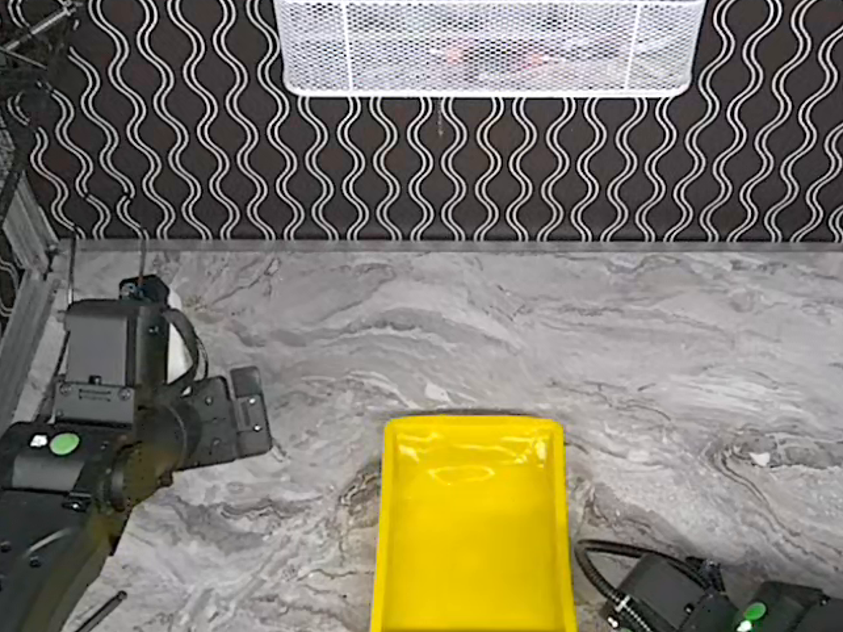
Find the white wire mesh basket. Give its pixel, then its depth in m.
(531, 4), 0.612 m
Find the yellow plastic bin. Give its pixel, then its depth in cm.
(474, 559), 97.1 cm
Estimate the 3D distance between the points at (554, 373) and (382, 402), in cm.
19.7
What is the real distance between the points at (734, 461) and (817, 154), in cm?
39.6
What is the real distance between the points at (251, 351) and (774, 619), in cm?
68.2
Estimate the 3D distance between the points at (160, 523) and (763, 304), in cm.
73.0
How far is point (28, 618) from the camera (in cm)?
48.5
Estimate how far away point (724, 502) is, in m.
1.008
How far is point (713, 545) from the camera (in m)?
0.978
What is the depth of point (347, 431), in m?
1.059
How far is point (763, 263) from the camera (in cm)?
122.3
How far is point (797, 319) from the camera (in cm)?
116.3
